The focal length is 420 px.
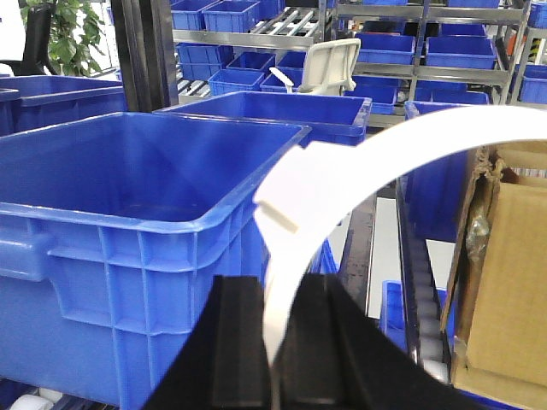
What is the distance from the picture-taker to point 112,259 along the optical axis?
26.3 cm

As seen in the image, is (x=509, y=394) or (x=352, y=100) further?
(x=352, y=100)

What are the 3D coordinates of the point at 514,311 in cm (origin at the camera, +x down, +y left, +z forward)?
(8.9, -17.8, 31.4)

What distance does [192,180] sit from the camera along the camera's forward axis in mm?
709

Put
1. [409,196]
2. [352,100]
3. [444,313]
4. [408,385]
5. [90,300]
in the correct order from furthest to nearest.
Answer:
[352,100], [409,196], [444,313], [90,300], [408,385]

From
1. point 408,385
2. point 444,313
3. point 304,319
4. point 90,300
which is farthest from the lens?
point 444,313

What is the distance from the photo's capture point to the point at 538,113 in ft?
0.318

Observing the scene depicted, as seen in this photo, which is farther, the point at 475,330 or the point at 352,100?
the point at 352,100

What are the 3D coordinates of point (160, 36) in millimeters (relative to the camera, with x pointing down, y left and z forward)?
(-318, 233, 868)

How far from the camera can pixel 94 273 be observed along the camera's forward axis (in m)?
0.276

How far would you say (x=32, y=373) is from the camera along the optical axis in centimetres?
33.1

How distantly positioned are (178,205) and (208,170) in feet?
0.276

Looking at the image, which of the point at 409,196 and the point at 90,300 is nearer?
the point at 90,300

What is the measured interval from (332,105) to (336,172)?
3.226 ft

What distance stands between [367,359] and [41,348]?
1.053 ft

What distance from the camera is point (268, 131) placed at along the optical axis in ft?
2.128

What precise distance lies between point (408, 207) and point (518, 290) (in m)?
0.395

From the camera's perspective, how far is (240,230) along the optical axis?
1.025 ft

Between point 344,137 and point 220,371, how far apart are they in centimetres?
58.4

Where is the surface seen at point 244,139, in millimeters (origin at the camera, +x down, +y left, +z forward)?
(-81, 47, 663)

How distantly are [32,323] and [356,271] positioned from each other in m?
0.354

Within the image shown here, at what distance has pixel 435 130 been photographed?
0.097m

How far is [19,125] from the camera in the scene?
0.738 metres
